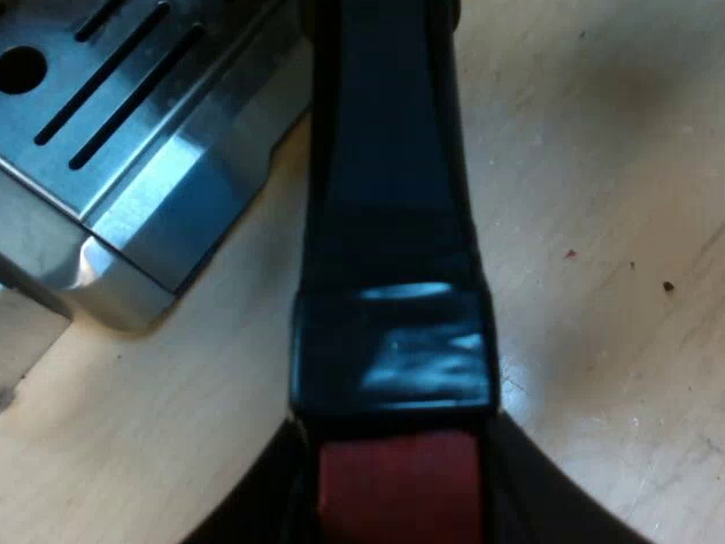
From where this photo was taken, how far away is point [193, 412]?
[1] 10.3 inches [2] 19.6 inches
1
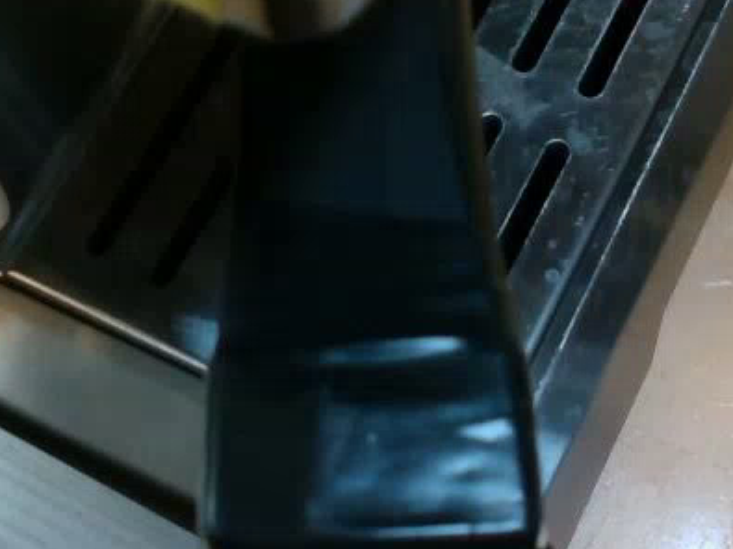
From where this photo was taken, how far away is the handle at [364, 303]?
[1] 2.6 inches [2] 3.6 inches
2
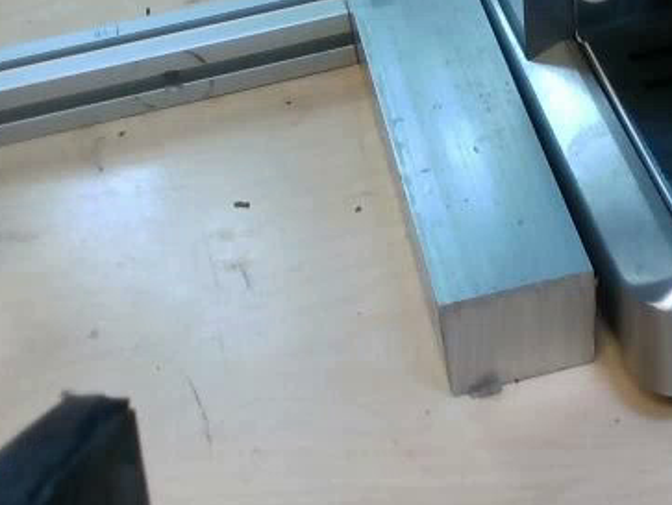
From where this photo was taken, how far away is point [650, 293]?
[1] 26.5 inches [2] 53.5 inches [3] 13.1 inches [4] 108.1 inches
3
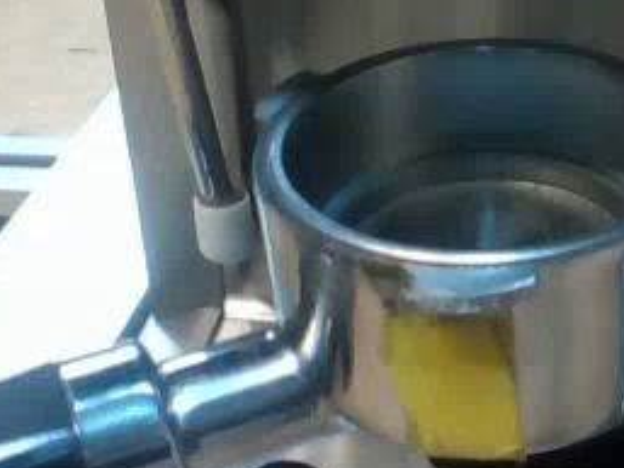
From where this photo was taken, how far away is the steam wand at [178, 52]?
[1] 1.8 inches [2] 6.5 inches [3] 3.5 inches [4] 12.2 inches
4
